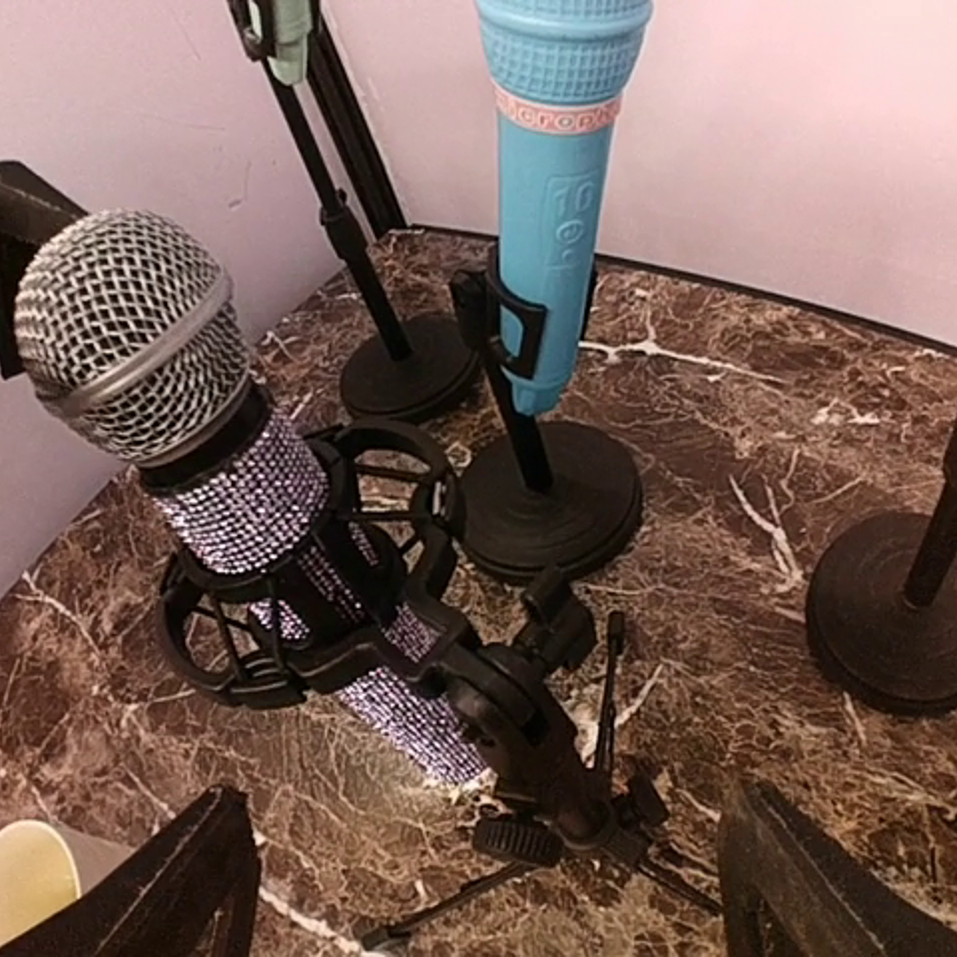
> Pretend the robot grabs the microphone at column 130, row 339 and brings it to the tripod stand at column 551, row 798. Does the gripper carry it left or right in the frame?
right
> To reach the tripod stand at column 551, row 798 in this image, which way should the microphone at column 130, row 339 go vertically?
down
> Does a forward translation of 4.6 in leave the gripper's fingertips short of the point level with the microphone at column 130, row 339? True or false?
false
